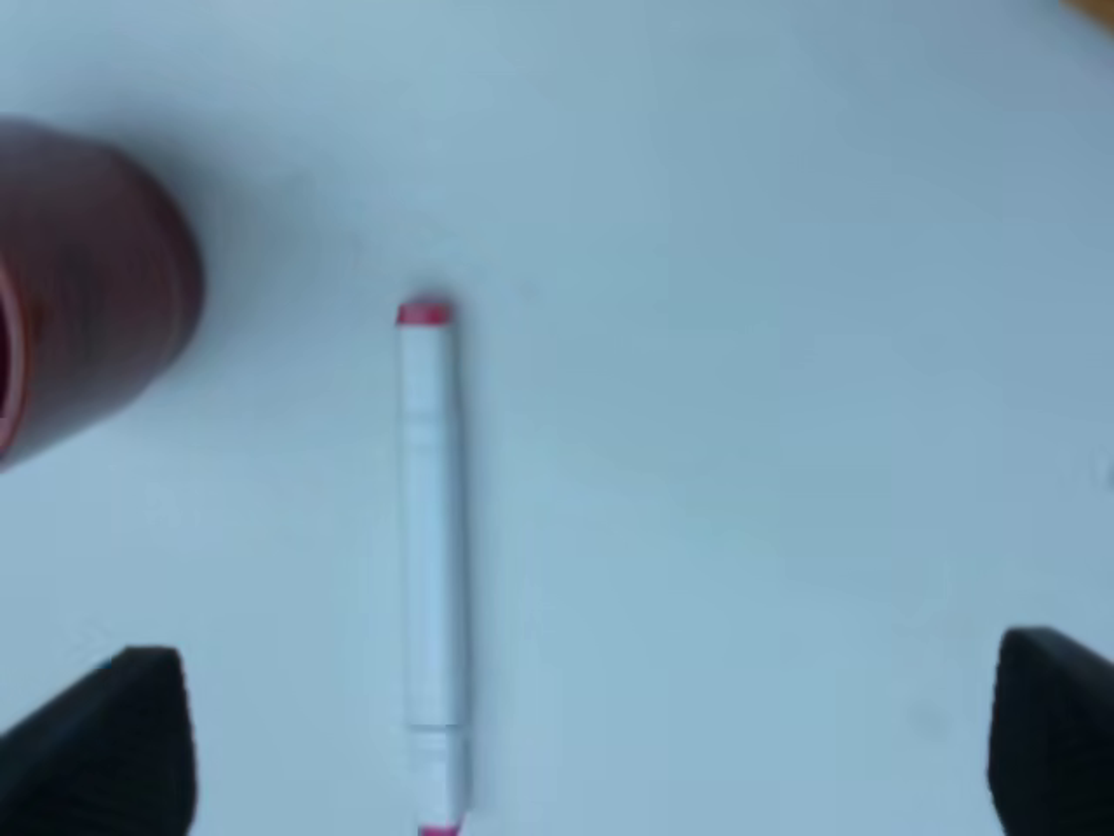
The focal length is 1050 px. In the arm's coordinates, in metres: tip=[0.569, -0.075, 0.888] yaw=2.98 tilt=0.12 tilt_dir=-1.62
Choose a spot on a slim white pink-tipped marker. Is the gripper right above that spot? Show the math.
Slim white pink-tipped marker: pixel (430, 558)
Where the gripper would land: (579, 372)
Error right in the picture ~ -0.040 m
Error up in the picture ~ -0.050 m
Picture right, in the arm's axes = (cos(yaw), sin(yaw)) = (cos(2.98), sin(2.98)) = (-0.987, 0.161)
Picture up, in the arm's axes = (-sin(yaw), cos(yaw)) = (-0.161, -0.987)
Move = error right * picture right + error up * picture up = -0.040 * (-0.987, 0.161) + (-0.050) * (-0.161, -0.987) = (0.048, 0.043) m
Goal = tip + move = (0.569, -0.075) + (0.048, 0.043) = (0.617, -0.032) m
Length of the move = sqrt(0.048**2 + 0.043**2) = 0.064 m
Lined up (within 0.02 m)? 0.064 >= 0.02, so no
